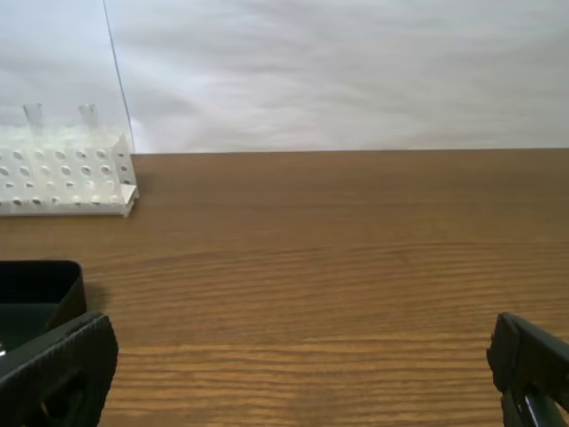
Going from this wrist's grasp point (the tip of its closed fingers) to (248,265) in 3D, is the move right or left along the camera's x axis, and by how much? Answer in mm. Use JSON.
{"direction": "left", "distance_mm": 41}

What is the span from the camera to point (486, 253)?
0.404m

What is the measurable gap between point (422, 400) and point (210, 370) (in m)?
0.153

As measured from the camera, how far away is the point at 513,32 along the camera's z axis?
0.555 m

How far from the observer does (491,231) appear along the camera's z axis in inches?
17.30

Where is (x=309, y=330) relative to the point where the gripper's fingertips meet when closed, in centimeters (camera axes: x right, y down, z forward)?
(1.7, 6.5, 22.0)

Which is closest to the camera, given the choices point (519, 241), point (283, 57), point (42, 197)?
point (519, 241)

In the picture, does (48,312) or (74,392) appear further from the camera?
(48,312)

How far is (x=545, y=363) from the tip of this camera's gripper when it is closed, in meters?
0.053

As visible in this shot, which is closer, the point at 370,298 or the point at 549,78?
the point at 370,298

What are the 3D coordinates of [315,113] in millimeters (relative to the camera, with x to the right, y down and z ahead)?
(50, -158, 612)

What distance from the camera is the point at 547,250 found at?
40.8 cm

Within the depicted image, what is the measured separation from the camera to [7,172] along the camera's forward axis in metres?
0.445

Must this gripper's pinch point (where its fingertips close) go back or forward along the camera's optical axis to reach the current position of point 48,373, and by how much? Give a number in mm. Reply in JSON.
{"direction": "back", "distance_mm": 23}

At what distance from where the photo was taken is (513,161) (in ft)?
1.987

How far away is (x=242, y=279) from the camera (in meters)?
0.375

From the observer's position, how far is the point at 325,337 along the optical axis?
1.026 ft

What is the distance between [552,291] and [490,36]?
0.395m

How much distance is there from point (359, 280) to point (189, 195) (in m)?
0.263

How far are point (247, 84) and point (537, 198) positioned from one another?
43.9cm

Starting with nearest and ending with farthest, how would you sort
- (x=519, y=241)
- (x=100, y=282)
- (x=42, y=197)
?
(x=100, y=282) < (x=519, y=241) < (x=42, y=197)

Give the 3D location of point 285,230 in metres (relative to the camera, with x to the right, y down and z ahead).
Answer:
(0.001, 0.020, 0.446)

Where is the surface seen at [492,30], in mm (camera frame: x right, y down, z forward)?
(305, -268, 554)

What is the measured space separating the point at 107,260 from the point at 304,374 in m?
0.239

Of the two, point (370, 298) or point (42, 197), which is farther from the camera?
point (42, 197)

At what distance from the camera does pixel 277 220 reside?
0.463m

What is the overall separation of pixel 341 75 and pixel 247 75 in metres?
0.142
